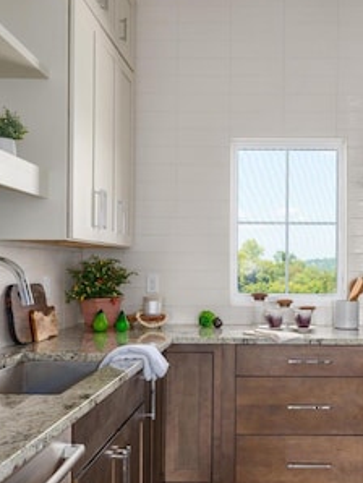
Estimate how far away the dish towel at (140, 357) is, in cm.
231.4
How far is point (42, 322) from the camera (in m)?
2.762
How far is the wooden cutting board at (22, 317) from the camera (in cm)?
261.5
